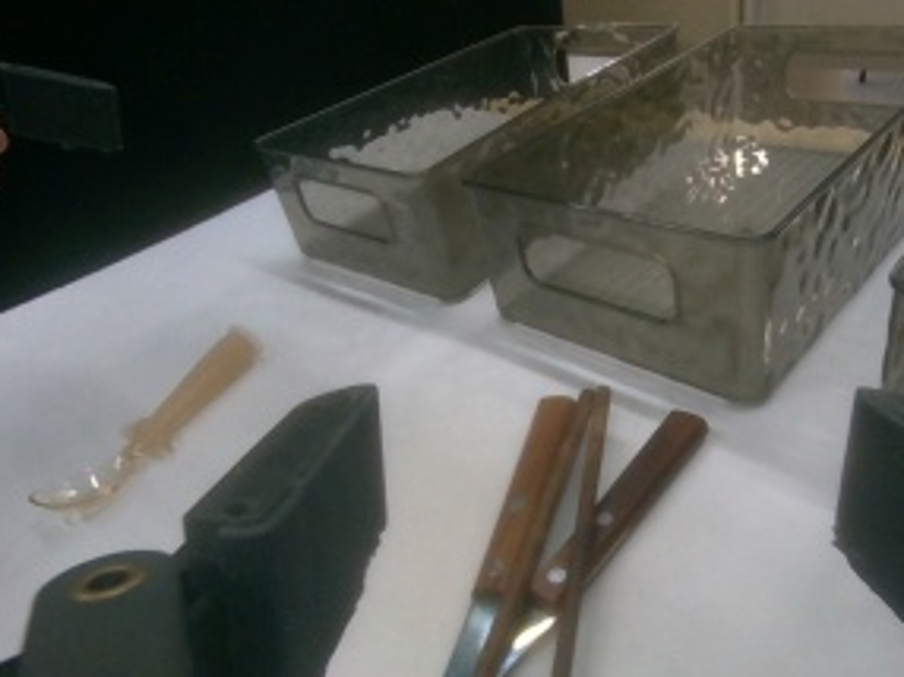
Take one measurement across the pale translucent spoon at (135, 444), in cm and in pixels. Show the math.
Real span: about 11.7 cm
Opposite edges: (60, 508), (256, 342)
Span in pixels = sqrt((256 - 60)^2 + (508 - 342)^2) = 257 px
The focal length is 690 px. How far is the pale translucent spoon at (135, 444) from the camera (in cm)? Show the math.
Depth = focal length * real span / span in pixels = 690 * 11.7 / 257 = 31.4 cm
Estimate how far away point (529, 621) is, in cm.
21.3
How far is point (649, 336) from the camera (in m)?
0.291
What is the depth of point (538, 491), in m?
0.248
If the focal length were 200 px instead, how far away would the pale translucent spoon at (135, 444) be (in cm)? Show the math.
Depth = focal length * real span / span in pixels = 200 * 11.7 / 257 = 9.1 cm
